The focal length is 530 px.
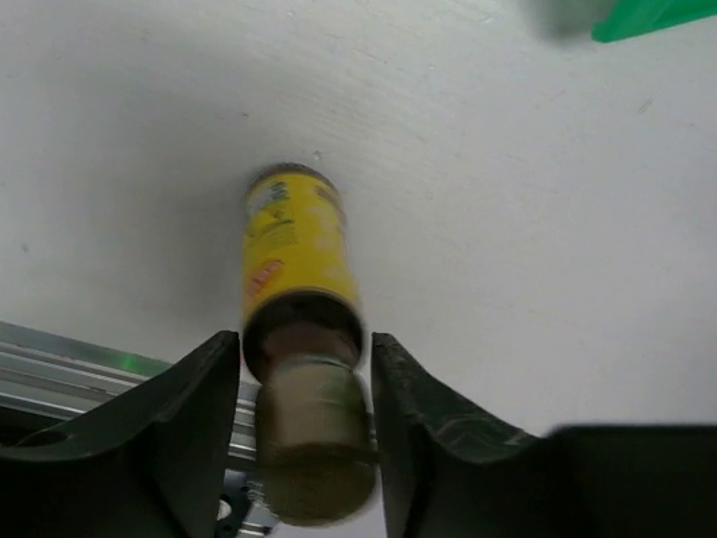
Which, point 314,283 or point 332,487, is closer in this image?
point 332,487

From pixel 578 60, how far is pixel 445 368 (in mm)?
165

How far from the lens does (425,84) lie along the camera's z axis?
0.720 ft

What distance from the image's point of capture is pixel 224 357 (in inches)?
5.00

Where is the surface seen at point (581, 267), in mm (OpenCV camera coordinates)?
(113, -1, 276)

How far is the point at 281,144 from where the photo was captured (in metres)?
0.223

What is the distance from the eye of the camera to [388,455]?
0.112 m

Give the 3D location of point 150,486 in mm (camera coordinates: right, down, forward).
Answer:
(-31, 32, 75)

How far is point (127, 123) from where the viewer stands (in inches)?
8.27

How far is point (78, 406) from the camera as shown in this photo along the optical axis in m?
0.286

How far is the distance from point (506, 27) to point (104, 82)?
15.9cm

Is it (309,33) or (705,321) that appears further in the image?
(705,321)

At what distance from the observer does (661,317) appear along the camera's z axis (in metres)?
0.300

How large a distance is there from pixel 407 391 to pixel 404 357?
19 millimetres

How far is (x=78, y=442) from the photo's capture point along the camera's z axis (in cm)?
6.7

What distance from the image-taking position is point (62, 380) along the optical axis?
10.77 inches

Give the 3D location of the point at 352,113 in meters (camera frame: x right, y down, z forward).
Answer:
(-0.003, -0.064, 0.221)

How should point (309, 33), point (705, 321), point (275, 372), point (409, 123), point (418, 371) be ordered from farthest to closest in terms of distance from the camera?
point (705, 321), point (409, 123), point (309, 33), point (275, 372), point (418, 371)

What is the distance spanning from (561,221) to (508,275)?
36mm

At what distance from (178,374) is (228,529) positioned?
10.98 inches

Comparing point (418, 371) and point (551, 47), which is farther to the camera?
point (551, 47)

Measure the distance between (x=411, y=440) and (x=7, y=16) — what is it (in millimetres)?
209

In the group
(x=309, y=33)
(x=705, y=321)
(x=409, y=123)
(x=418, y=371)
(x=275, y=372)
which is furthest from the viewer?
(x=705, y=321)
